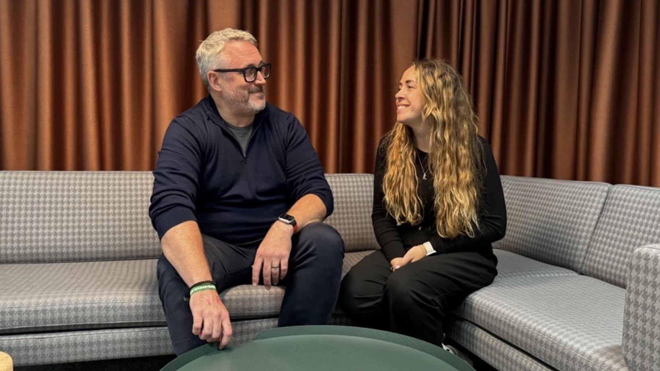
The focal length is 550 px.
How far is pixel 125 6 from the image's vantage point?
2.40 metres

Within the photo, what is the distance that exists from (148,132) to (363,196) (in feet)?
3.32

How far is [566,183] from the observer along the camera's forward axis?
2140 mm

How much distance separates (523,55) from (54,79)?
2.25 m

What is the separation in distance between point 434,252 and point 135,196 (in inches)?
47.0

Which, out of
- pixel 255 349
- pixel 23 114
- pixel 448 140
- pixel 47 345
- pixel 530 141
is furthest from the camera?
pixel 530 141

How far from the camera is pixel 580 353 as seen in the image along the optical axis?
4.09 ft

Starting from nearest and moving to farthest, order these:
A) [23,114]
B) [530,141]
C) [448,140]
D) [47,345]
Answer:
[47,345]
[448,140]
[23,114]
[530,141]

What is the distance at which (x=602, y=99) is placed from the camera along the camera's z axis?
7.70 feet

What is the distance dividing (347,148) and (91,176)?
1.24m

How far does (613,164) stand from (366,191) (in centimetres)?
110

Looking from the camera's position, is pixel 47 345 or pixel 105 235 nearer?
pixel 47 345

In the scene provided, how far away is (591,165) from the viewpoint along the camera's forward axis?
241 centimetres

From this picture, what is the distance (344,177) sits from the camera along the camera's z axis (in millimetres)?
2472

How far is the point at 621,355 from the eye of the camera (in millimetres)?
1197

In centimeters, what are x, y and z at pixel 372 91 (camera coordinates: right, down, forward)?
(22, -49, 284)

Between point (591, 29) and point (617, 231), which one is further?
point (591, 29)

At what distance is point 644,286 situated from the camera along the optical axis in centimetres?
111

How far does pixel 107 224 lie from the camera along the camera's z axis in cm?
215

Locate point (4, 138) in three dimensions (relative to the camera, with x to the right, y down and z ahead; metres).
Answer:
(-1.37, -0.20, 2.35)

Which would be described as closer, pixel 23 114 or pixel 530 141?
pixel 23 114

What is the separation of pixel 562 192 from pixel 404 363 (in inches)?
51.2

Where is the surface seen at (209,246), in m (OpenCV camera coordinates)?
(-0.37, 0.19, 1.71)
